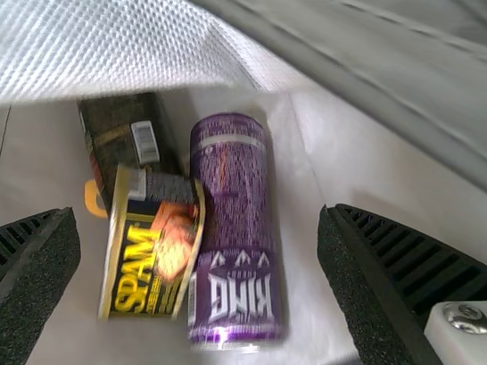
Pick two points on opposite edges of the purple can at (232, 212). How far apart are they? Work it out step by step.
Real span ≈ 15.8 cm
Edge pixels: (229, 112), (238, 343)
Span in pixels = √((238 − 229)² + (343 − 112)²) = 231 px
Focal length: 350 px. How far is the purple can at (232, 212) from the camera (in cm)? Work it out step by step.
Depth = focal length × real span / span in pixels = 350 × 15.8 / 231 = 23.9 cm
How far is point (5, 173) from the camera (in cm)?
28.2
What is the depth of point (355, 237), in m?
0.094
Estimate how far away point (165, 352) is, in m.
0.232
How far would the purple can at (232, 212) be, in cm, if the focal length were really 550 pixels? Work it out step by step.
Depth = focal length × real span / span in pixels = 550 × 15.8 / 231 = 37.6 cm
